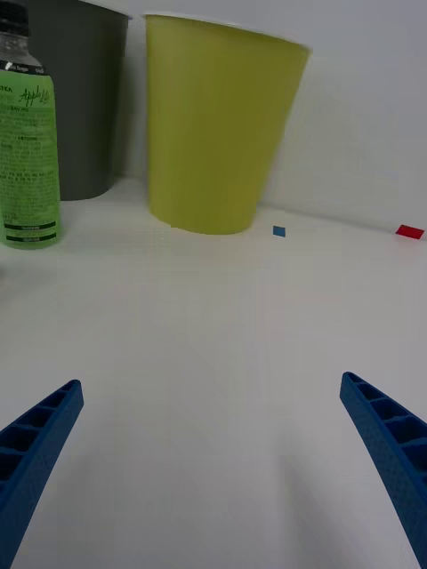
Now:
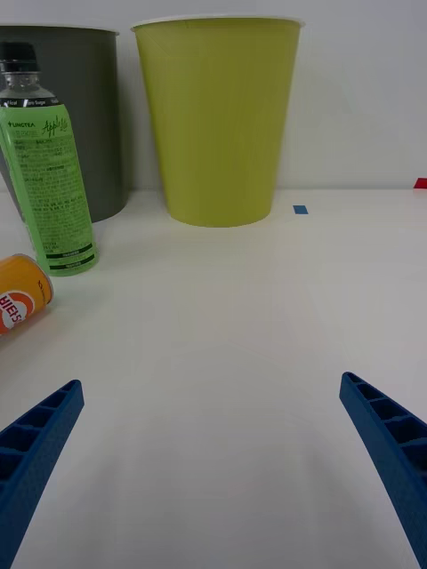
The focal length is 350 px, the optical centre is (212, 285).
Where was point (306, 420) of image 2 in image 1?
[212, 447]
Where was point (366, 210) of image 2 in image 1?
[343, 246]
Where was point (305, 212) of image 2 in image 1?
[283, 234]
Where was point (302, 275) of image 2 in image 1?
[258, 297]
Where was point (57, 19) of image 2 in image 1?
out of view
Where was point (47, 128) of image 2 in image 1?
[25, 96]
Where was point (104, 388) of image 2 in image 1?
[20, 373]
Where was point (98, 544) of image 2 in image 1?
out of view
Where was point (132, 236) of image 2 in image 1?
[103, 222]
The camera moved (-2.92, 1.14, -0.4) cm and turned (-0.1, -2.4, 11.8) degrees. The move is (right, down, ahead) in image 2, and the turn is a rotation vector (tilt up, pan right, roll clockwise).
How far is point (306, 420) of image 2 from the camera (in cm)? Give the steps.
In image 1: (212, 447)
Lens distortion: small
With the camera's turn undone = (212, 447) rotated by (0.1, 2.4, -11.8) degrees = (260, 442)
Parallax in x = 260 - 306 = -46 px
Pixels from centre = 260 - 212 = 48 px
Depth = (focal length * move right - pixels from centre * move ahead) / parallax = (350 * (-2.92) - 48 * (-0.4)) / (-46) = (-1022 - (-19.2)) / (-46) = -1002.8 / (-46) = 21.8 cm
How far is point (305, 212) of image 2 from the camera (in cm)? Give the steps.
In image 1: (283, 234)
Lens distortion: small
With the camera's turn undone = (283, 234) rotated by (0.1, 2.4, -11.8) degrees = (286, 218)
Parallax in x = 286 - 305 = -19 px
Pixels from centre = 286 - 212 = 74 px
Depth = (focal length * move right - pixels from centre * move ahead) / parallax = (350 * (-2.92) - 74 * (-0.4)) / (-19) = (-1022 - (-29.6)) / (-19) = -992.4 / (-19) = 52.2 cm
